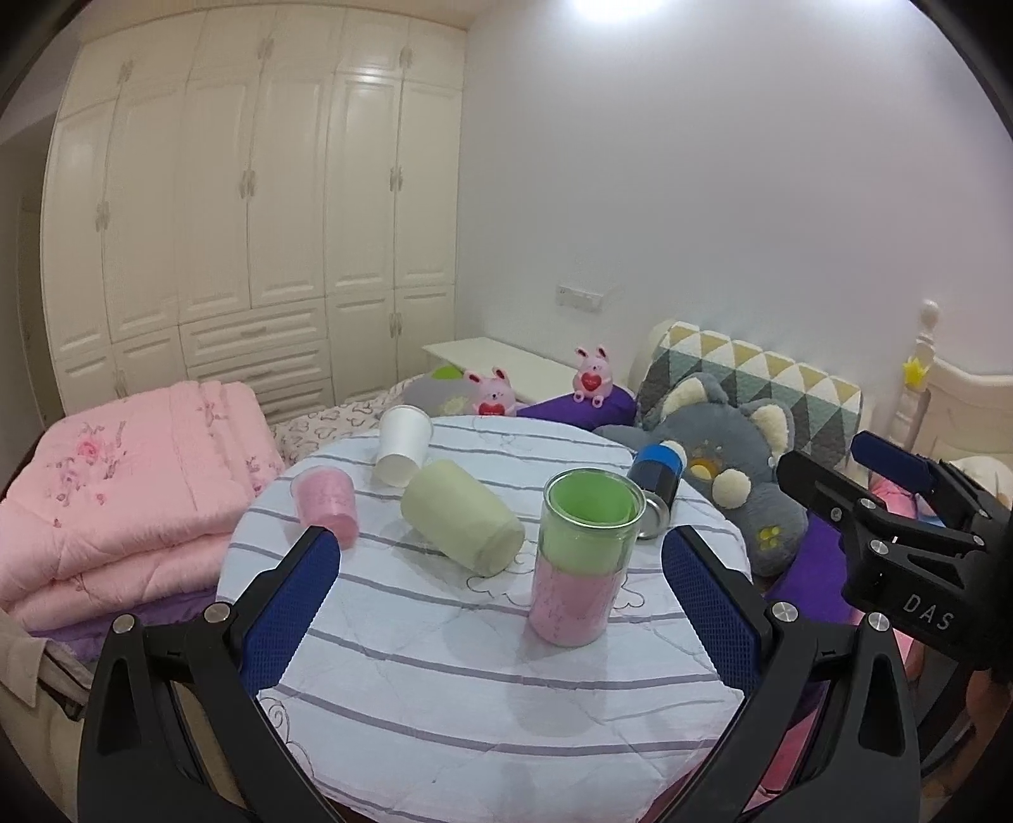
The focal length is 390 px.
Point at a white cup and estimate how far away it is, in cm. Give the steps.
Position in the image: (399, 443)
Edge pixels: (379, 441), (427, 452)
Size in the image = √((427 - 379)² + (452 - 441)²) = 49 px
Physical size ≈ 6.0 cm
Distance from the camera = focal length · physical size / size in the image = 390 · 6.0 / 49 = 47.8 cm
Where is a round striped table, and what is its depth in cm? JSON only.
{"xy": [443, 683], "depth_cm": 23.1}
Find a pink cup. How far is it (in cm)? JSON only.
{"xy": [325, 502], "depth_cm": 33.6}
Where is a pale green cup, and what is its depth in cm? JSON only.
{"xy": [461, 516], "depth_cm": 33.1}
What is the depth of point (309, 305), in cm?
174.8
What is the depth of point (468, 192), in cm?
191.1
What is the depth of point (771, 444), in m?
0.760
